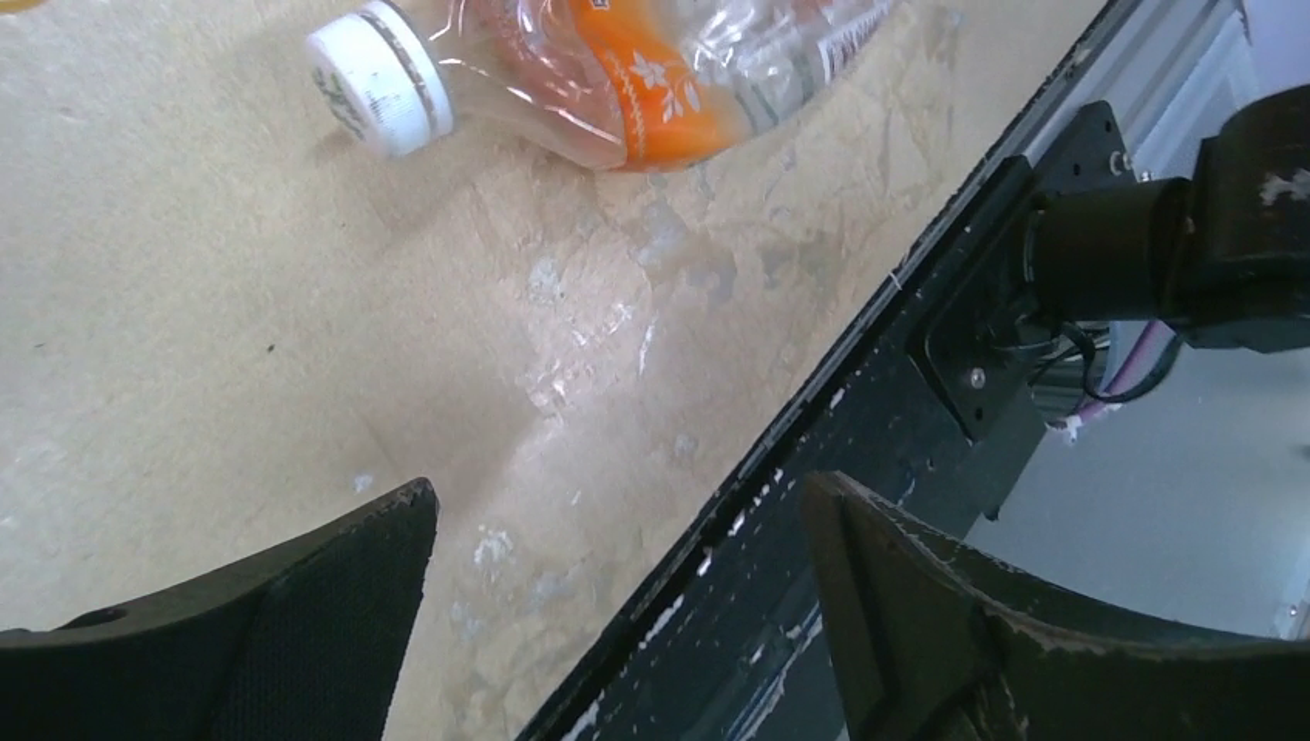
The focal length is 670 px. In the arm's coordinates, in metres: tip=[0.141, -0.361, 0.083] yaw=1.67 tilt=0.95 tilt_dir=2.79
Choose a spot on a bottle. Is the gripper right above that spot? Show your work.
Bottle: pixel (618, 77)
Going straight down, the gripper lands at: (518, 446)
Error right in the picture ≈ 0.008 m
Error up in the picture ≈ 0.100 m
Picture right, in the arm's axes = (cos(yaw), sin(yaw)) = (cos(1.67), sin(1.67)) = (-0.099, 0.995)
Picture up, in the arm's axes = (-sin(yaw), cos(yaw)) = (-0.995, -0.099)
Move = error right · picture right + error up · picture up = 0.008 · (-0.099, 0.995) + 0.100 · (-0.995, -0.099) = (-0.100, -0.002) m
New position = tip + move = (0.141, -0.361) + (-0.100, -0.002) = (0.041, -0.363) m
Length of the move = √((-0.100)² + (-0.002)²) = 0.100 m
Lined up (within 0.02 m)? 0.100 ≥ 0.02, so no
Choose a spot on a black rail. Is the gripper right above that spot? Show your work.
Black rail: pixel (865, 463)
Going straight down, the gripper lands at: (518, 446)
Error right in the picture ≈ 0.155 m
Error up in the picture ≈ -0.017 m
Picture right, in the arm's axes = (cos(yaw), sin(yaw)) = (cos(1.67), sin(1.67)) = (-0.099, 0.995)
Picture up, in the arm's axes = (-sin(yaw), cos(yaw)) = (-0.995, -0.099)
Move = error right · picture right + error up · picture up = 0.155 · (-0.099, 0.995) + (-0.017) · (-0.995, -0.099) = (0.002, 0.156) m
New position = tip + move = (0.141, -0.361) + (0.002, 0.156) = (0.143, -0.205) m
Length of the move = √(0.002² + 0.156²) = 0.156 m
Lined up (within 0.02 m)? 0.156 ≥ 0.02, so no
